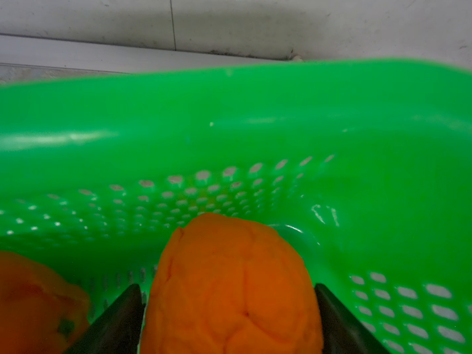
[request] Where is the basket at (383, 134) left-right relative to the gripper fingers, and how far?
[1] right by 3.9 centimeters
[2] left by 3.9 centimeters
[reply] [1]
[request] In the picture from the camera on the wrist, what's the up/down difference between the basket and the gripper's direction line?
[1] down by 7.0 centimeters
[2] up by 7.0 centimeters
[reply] [2]
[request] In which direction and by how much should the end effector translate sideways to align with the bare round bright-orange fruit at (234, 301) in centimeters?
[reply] right by 0.3 centimeters
